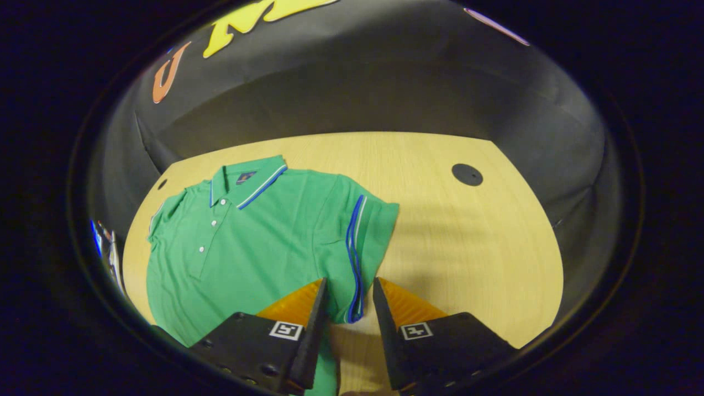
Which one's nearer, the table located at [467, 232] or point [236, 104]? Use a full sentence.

Between point [236, 104] and the table located at [467, 232], the nearer to the camera turns out to be the table located at [467, 232].

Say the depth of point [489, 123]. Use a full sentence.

The z-distance from the camera to point [489, 123] is 26.9 cm.

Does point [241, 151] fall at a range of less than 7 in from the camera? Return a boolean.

false

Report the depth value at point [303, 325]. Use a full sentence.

From where the picture was taken, point [303, 325] is about 6.8 cm away.

